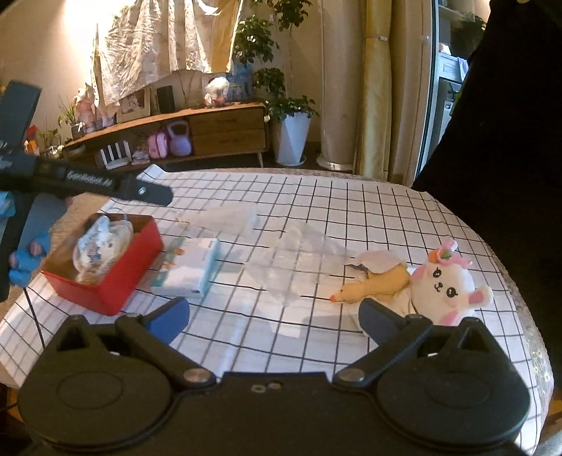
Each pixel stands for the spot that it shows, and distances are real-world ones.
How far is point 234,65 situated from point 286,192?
1.52 meters

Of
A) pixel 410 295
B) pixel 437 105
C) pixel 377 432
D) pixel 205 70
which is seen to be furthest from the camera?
pixel 205 70

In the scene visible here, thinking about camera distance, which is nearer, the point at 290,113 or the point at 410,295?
the point at 410,295

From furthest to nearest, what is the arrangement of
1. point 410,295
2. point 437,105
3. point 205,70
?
1. point 205,70
2. point 437,105
3. point 410,295

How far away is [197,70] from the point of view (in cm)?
153.7

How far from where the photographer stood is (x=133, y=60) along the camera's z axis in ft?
4.57

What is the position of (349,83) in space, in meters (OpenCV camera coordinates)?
(0.467, -1.002, 1.407)

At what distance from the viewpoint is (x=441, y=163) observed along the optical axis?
585 mm

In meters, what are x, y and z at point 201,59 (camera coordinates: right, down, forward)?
(-0.538, -1.286, 1.484)

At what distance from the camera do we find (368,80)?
4.149 feet

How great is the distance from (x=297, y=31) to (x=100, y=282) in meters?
1.90

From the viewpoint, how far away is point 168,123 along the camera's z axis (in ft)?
5.36

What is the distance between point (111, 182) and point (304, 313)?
271 millimetres

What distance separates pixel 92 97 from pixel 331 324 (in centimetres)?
235.4

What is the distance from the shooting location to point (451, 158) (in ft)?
1.79

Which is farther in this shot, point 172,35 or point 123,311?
point 172,35

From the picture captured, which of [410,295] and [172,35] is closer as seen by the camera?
[410,295]

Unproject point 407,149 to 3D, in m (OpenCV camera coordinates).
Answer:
(0.838, -0.574, 1.440)

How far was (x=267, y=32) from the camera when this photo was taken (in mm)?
1338

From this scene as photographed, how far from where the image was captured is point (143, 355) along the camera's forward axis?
0.07 metres

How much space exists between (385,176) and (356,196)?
4.042 ft

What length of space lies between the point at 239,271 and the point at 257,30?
5.503ft

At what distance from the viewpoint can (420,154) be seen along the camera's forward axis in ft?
4.55
